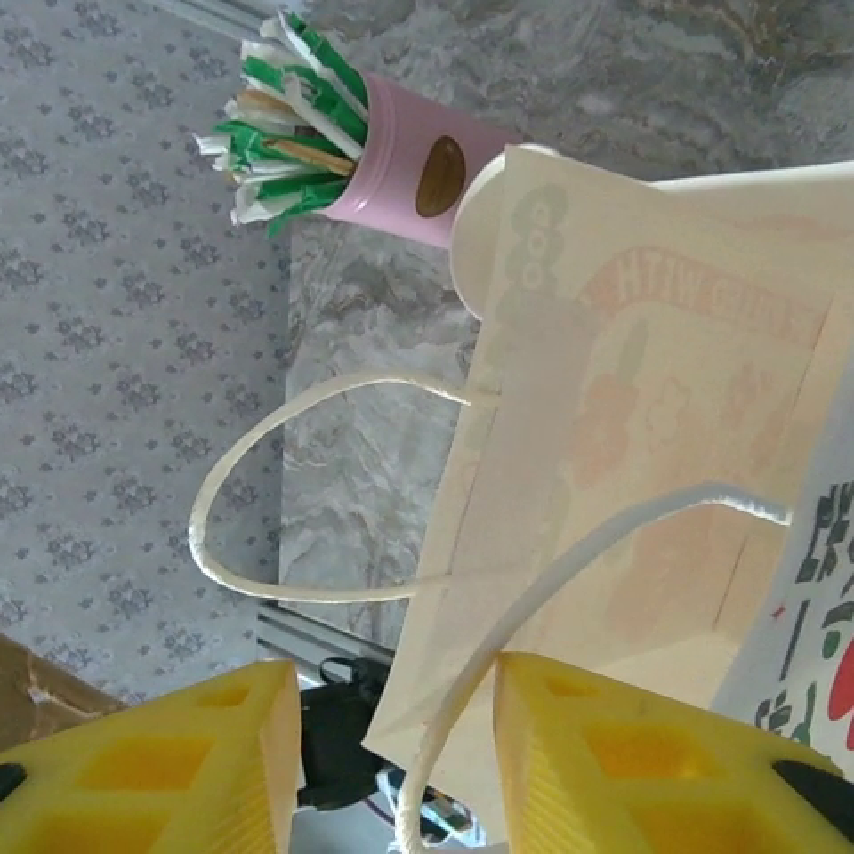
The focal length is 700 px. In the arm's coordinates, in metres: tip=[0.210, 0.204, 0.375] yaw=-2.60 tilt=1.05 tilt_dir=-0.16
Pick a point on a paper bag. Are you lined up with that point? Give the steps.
Paper bag: pixel (595, 422)
Going straight down, the gripper lands at: (795, 614)
Offset right in the picture ~ -0.050 m
Offset up in the picture ~ 0.053 m
Picture right, in the arm's axes = (cos(yaw), sin(yaw)) = (cos(-2.60), sin(-2.60)) = (-0.857, -0.516)
Picture up, in the arm's axes = (-sin(yaw), cos(yaw)) = (0.516, -0.857)
Move = offset right * picture right + offset up * picture up = -0.050 * (-0.857, -0.516) + 0.053 * (0.516, -0.857) = (0.070, -0.020) m
New position = tip + move = (0.210, 0.204) + (0.070, -0.020) = (0.280, 0.184) m
Length of the move = sqrt(0.070**2 + (-0.020)**2) = 0.073 m
Lined up (within 0.02 m)? 0.073 >= 0.02, so no
